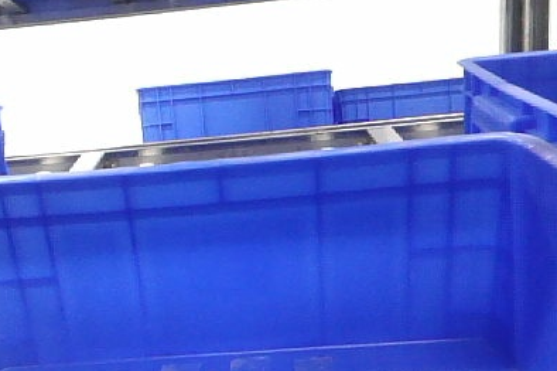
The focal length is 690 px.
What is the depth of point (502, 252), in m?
0.503
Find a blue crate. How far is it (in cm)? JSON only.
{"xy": [273, 102], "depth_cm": 153.2}
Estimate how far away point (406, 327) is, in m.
0.540
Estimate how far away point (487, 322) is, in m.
0.531
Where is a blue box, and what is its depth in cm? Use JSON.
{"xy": [424, 309], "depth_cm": 53.4}
